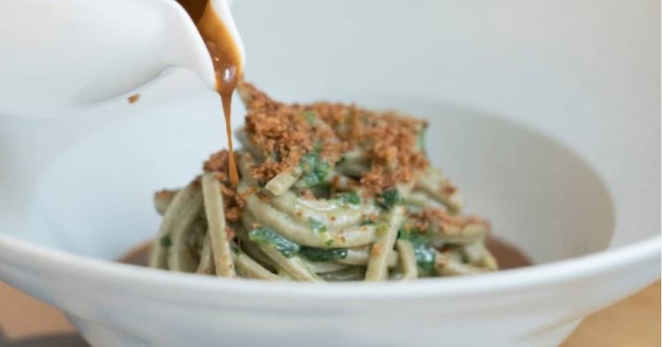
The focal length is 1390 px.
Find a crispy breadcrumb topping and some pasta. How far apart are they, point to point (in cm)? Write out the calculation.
Crispy breadcrumb topping: pixel (332, 139), depth ≈ 36.2 cm
Pasta: pixel (321, 201), depth ≈ 34.1 cm
Difference across the image ≈ 1.6 cm
Depth difference = 36.2 − 34.1 = 2.1 cm
Distance = √(difference across the image² + depth difference²) = √(1.6² + 2.1²) = 2.6 cm
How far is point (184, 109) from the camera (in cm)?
40.9
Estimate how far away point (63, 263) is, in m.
0.260
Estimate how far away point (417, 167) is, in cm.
36.9
